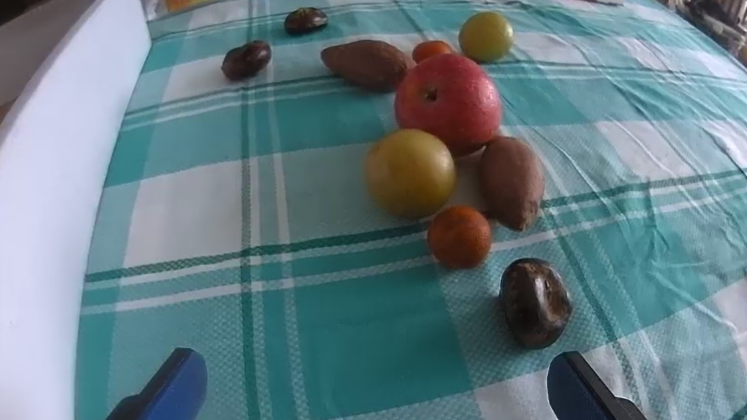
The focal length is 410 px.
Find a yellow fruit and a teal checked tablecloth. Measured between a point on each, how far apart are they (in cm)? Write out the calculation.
Yellow fruit: at (410, 174), depth ≈ 20.7 cm
Teal checked tablecloth: at (354, 348), depth ≈ 18.7 cm
Difference in the image plane ≈ 8.8 cm
Depth difference = 20.7 − 18.7 = 2.0 cm
Total distance = √(difference in the image plane² + depth difference²) = √(8.8² + 2.0²) = 9.0 cm
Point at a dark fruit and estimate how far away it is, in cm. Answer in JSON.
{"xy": [536, 302], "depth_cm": 16.7}
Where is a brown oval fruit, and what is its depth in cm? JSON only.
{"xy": [511, 182], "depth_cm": 20.9}
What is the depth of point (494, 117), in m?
0.23
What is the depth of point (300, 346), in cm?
18.7
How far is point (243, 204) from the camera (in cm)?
24.2
